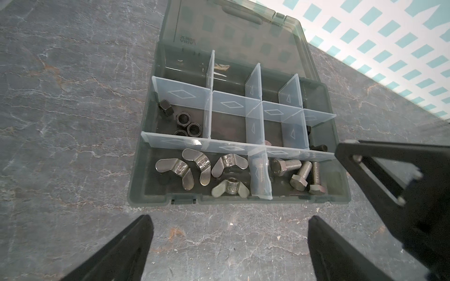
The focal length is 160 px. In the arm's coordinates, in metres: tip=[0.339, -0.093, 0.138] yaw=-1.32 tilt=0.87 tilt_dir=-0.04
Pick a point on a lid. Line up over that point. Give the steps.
Lid: at (252, 35)
Spot straight below the gripper: (195, 211)
Offset right in the picture ~ 0.102 m
Offset up in the picture ~ 0.328 m
Picture right, in the arm's axes = (cos(yaw), sin(yaw)) = (cos(-1.32), sin(-1.32)) = (0.248, -0.969)
Picture up, in the arm's axes = (-sin(yaw), cos(yaw)) = (0.969, 0.248)
Move = offset right * picture right + offset up * picture up = 0.102 * (0.248, -0.969) + 0.328 * (0.969, 0.248) = (0.343, -0.017) m
Goal = tip + move = (0.339, -0.093) + (0.343, -0.017) = (0.682, -0.110) m
Distance to move = sqrt(0.343**2 + (-0.017)**2) = 0.343 m
Lined up to begin with (within 0.02 m)? 0.343 >= 0.02, so no
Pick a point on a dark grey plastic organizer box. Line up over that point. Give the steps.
Dark grey plastic organizer box: at (235, 72)
Spot straight below the gripper: (195, 211)
Offset right in the picture ~ 0.050 m
Offset up in the picture ~ 0.202 m
Picture right, in the arm's axes = (cos(yaw), sin(yaw)) = (cos(-1.32), sin(-1.32)) = (0.248, -0.969)
Picture up, in the arm's axes = (-sin(yaw), cos(yaw)) = (0.969, 0.248)
Move = offset right * picture right + offset up * picture up = 0.050 * (0.248, -0.969) + 0.202 * (0.969, 0.248) = (0.208, 0.002) m
Goal = tip + move = (0.339, -0.093) + (0.208, 0.002) = (0.547, -0.091) m
Distance to move = sqrt(0.208**2 + 0.002**2) = 0.208 m
Lined up to begin with (within 0.02 m)? 0.208 >= 0.02, so no
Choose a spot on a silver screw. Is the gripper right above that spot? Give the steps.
Silver screw: at (299, 183)
Spot straight below the gripper: (195, 211)
Offset right in the picture ~ 0.154 m
Offset up in the picture ~ 0.035 m
Picture right, in the arm's axes = (cos(yaw), sin(yaw)) = (cos(-1.32), sin(-1.32)) = (0.248, -0.969)
Picture up, in the arm's axes = (-sin(yaw), cos(yaw)) = (0.969, 0.248)
Move = offset right * picture right + offset up * picture up = 0.154 * (0.248, -0.969) + 0.035 * (0.969, 0.248) = (0.072, -0.141) m
Goal = tip + move = (0.339, -0.093) + (0.072, -0.141) = (0.411, -0.234) m
Distance to move = sqrt(0.072**2 + (-0.141)**2) = 0.158 m
Lined up (within 0.02 m)? 0.158 >= 0.02, so no
